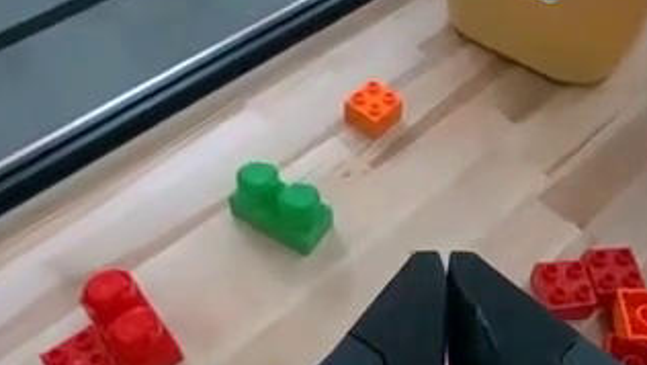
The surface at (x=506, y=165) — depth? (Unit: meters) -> About 0.475 meters
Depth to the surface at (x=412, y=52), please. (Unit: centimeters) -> About 55.2 centimeters
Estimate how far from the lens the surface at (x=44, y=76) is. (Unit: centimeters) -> About 180.2 centimeters
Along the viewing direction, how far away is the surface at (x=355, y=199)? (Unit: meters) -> About 0.462 meters
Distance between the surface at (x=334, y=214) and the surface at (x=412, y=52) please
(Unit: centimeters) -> About 17.6 centimeters
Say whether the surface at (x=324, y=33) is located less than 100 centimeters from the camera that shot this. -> Yes
